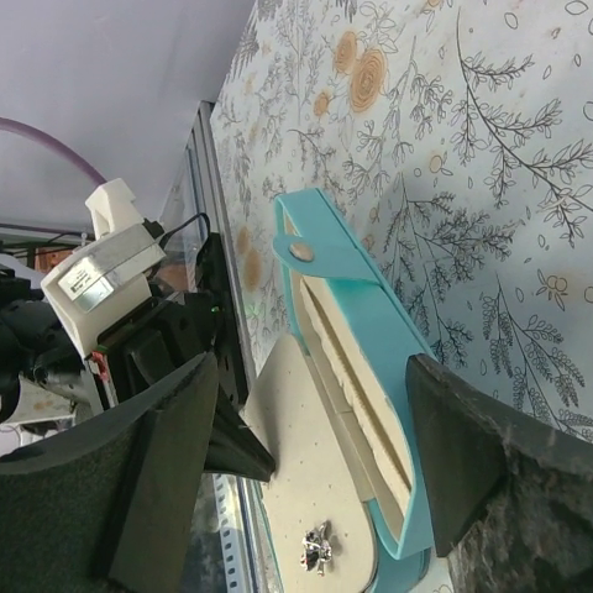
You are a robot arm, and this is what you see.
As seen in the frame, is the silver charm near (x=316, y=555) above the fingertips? no
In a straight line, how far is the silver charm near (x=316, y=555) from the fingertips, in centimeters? roughly 15.1 centimeters
